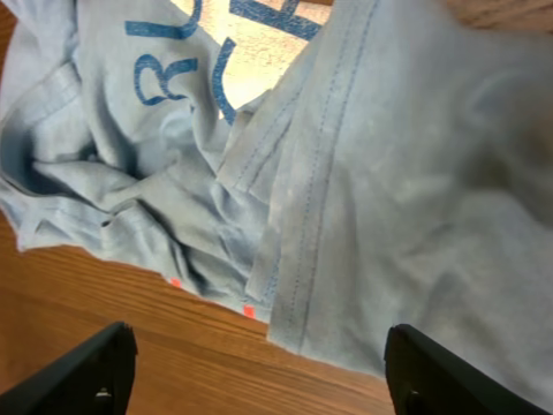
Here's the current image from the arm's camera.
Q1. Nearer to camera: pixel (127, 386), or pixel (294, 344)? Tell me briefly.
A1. The nearer one is pixel (127, 386).

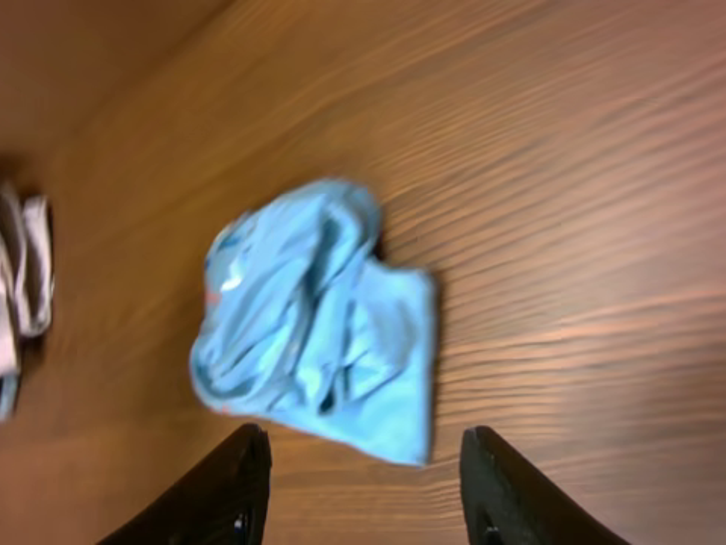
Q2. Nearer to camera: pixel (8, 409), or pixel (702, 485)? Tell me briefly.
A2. The nearer one is pixel (702, 485).

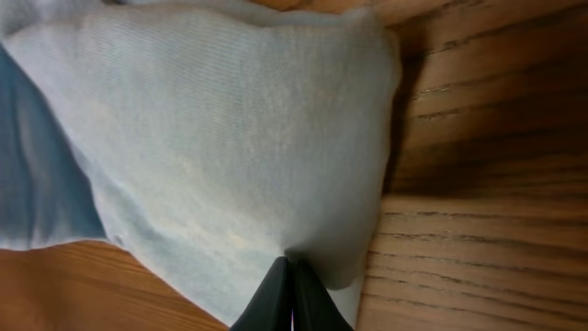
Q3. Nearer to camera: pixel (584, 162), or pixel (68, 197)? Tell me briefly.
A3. The nearer one is pixel (584, 162).

